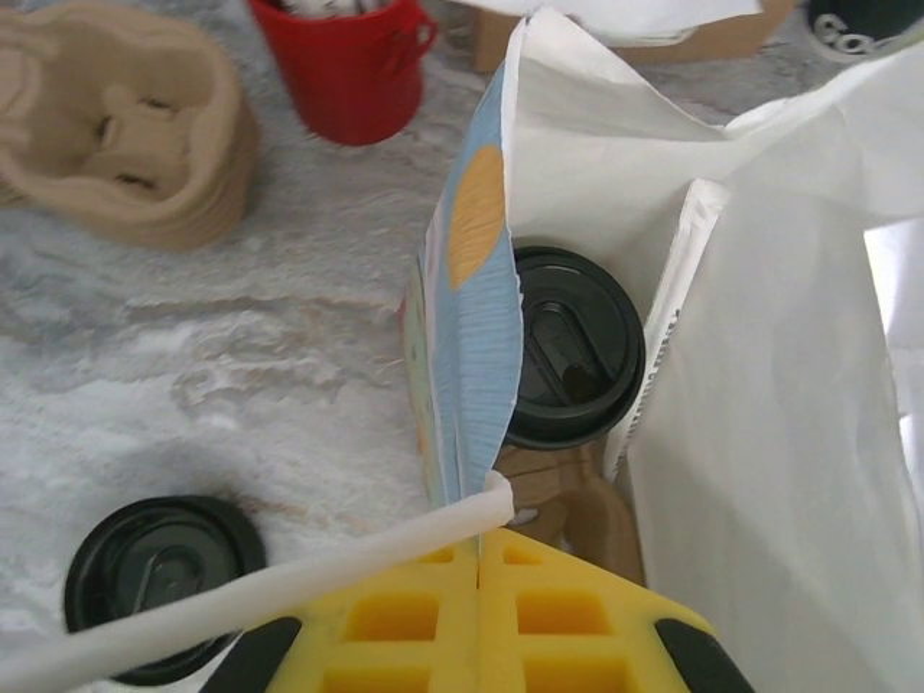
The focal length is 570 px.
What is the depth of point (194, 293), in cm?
36.2
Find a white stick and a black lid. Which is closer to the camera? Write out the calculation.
White stick: pixel (152, 641), depth ≈ 5.9 cm
Black lid: pixel (582, 374), depth ≈ 23.4 cm
Comparison: 5.9 < 23.4
Answer: white stick
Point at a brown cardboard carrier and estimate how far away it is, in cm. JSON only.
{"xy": [130, 136], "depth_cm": 31.0}
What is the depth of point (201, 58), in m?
0.284
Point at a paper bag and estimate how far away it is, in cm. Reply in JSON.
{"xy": [781, 523], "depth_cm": 19.2}
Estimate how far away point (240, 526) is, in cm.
31.1
